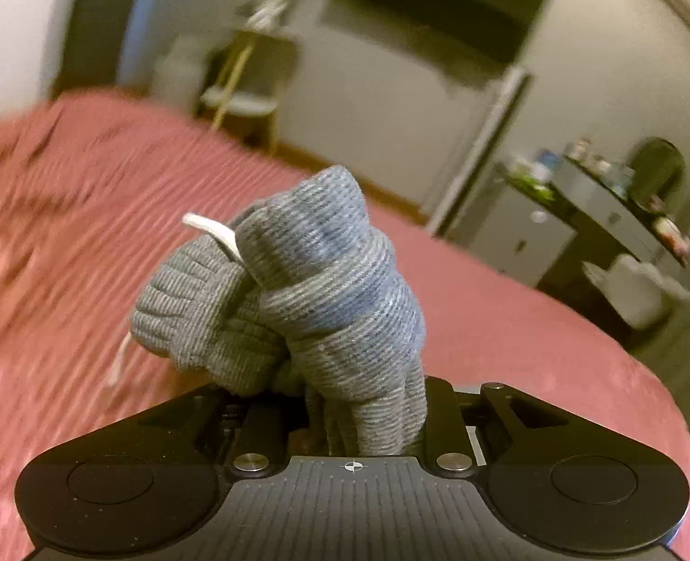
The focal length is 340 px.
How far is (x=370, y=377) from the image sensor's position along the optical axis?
0.07 metres

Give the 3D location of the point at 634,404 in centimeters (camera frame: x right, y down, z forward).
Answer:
(59.9, 25.8, 48.2)

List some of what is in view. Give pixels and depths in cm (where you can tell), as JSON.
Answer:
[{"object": "white drawstring", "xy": [215, 235]}, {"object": "grey knit pants", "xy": [305, 288]}, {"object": "pink ribbed bedspread", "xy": [98, 214], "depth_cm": 30.0}]

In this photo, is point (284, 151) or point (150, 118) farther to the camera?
point (284, 151)

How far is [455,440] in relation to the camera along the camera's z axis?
66mm

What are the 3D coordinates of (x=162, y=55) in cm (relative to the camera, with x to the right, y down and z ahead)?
(-115.2, -139.9, 156.8)

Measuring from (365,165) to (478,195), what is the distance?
0.62 metres

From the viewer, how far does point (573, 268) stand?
134.2 centimetres

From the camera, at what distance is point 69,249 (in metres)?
0.25

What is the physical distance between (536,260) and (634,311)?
53.2cm

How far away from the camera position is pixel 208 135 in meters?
0.55

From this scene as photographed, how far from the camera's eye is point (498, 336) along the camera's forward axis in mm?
438

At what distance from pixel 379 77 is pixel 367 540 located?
5.965ft

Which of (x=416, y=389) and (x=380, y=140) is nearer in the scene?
(x=416, y=389)

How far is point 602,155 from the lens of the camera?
1.30 meters

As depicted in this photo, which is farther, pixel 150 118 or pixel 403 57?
pixel 403 57

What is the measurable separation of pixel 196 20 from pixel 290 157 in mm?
1074

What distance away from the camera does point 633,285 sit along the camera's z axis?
1.06 metres
